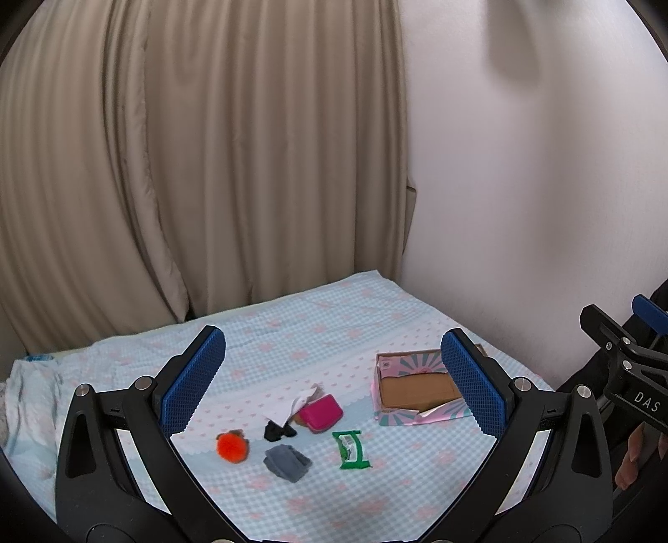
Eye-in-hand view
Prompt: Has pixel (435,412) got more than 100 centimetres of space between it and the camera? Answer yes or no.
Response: no

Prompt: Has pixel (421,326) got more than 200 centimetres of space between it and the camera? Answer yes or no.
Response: no

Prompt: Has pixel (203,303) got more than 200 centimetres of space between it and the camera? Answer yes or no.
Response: no

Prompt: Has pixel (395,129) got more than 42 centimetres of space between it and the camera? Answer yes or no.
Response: yes

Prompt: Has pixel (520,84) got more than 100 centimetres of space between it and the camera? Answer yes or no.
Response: no

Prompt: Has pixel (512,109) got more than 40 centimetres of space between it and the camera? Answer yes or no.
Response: yes

